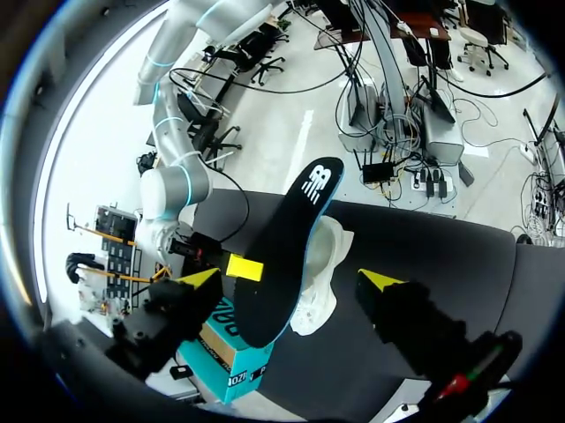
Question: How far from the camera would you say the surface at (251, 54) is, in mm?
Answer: 2033 mm

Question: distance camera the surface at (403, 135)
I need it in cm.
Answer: 93.8 cm

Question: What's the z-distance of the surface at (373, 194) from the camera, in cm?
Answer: 103.8 cm

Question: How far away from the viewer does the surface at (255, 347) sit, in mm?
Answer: 167 mm

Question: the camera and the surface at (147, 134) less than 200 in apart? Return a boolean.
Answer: true

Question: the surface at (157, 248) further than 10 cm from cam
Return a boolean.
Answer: true

